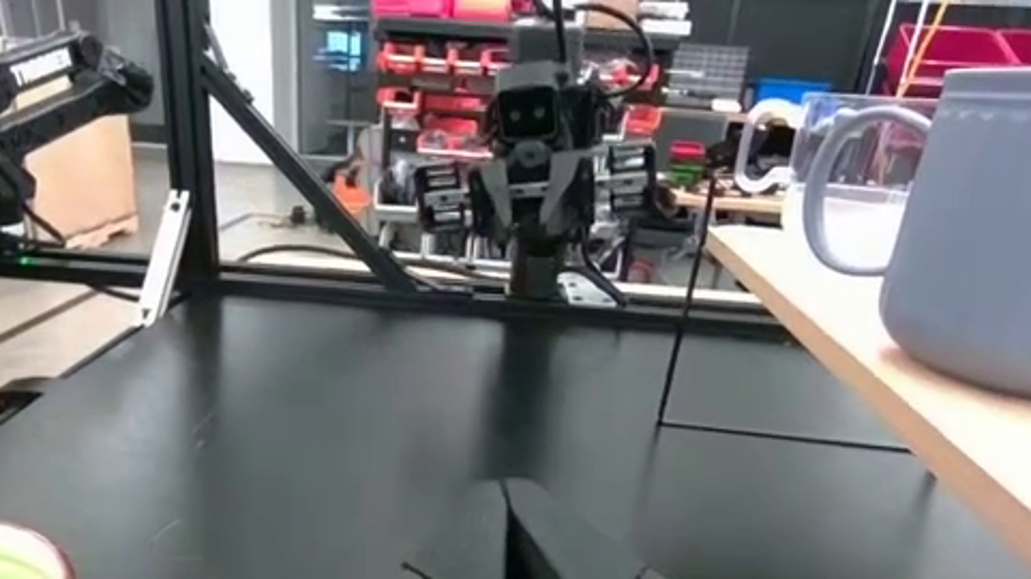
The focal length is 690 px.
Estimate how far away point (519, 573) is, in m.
0.086
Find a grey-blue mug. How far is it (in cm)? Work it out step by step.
Pixel: (1010, 224)
Endpoints: (954, 71), (954, 376)
Size in pixels = 376 − 71 = 305 px
Real size ≈ 9.2 cm
Distance = focal length × real size ÷ size in pixels = 690 × 9.2 ÷ 305 = 20.8 cm
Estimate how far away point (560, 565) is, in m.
0.074
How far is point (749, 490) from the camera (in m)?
0.433
